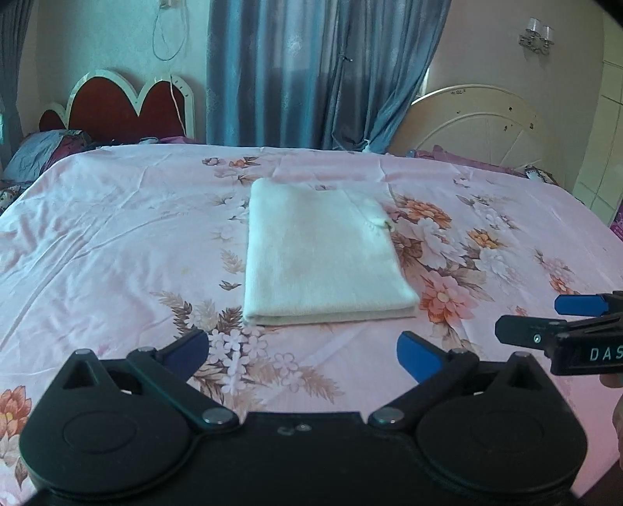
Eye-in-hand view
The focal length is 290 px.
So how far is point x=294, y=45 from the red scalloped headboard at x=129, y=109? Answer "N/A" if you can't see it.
Around 111.8 cm
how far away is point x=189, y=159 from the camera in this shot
Around 59.4 cm
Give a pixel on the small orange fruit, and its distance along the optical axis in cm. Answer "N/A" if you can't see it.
N/A
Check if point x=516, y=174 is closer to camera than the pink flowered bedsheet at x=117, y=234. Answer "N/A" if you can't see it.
No
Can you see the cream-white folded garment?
Yes
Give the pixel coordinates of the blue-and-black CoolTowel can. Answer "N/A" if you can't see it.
N/A
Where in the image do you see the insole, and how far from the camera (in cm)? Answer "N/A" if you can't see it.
N/A
